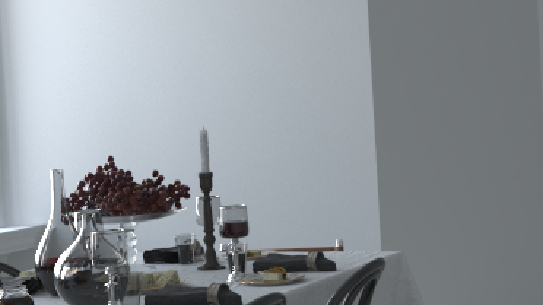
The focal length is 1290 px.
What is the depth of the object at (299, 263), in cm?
387.0
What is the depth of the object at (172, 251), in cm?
430.4
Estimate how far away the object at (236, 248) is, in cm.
371.0
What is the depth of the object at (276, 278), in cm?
363.2
